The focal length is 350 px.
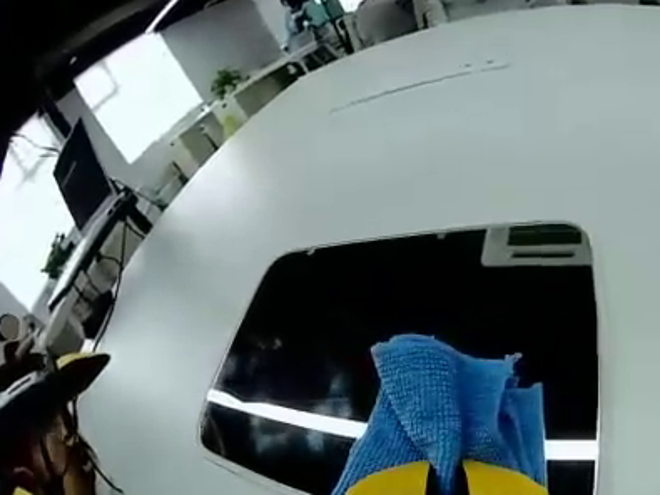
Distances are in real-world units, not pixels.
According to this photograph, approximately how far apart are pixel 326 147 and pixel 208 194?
28.2 centimetres

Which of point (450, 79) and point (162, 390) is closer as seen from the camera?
point (162, 390)

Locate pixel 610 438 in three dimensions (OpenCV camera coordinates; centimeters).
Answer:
(10.0, 6.9, 8.4)

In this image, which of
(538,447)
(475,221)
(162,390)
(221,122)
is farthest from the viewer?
(221,122)

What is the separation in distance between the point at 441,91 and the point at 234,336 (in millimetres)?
378

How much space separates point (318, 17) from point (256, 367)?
388.5 centimetres

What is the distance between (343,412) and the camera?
0.158 metres

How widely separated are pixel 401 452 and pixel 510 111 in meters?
0.319

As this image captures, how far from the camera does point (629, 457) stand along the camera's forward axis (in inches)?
2.96

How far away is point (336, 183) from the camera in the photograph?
0.346m

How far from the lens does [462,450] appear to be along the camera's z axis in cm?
9.0

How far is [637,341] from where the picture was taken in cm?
10.2

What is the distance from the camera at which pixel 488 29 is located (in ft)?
2.053

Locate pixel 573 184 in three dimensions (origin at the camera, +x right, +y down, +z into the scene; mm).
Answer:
(152, -47, 185)

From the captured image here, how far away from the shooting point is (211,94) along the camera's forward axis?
4542 mm

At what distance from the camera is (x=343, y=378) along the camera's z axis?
0.172 metres

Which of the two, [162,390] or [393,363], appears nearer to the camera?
[393,363]

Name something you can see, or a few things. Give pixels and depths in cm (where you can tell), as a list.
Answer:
- mirror [425, 318]
- cleaning cloth [445, 402]: 10.0 cm
